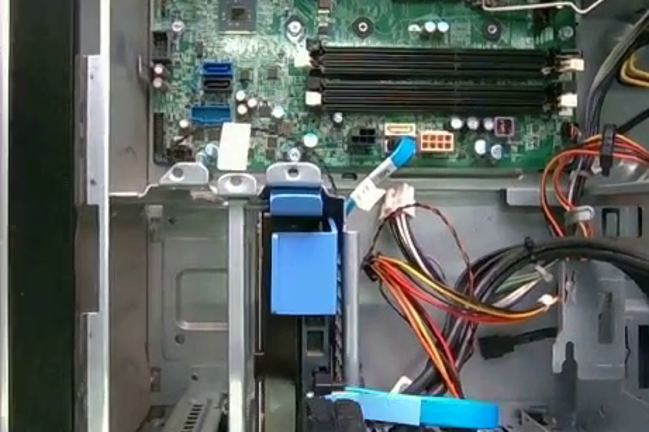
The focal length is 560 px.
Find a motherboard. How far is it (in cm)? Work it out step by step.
Position in the image: (320, 20)
Endpoints: (152, 18), (575, 18)
Size in the image = 575 - 152 = 423 px
Real size ≈ 24.3 cm
Distance from the camera = focal length × real size / size in the image = 560 × 24.3 / 423 = 32.2 cm
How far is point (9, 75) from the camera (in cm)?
15.6
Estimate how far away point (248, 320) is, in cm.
18.1
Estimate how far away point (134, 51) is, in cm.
28.7
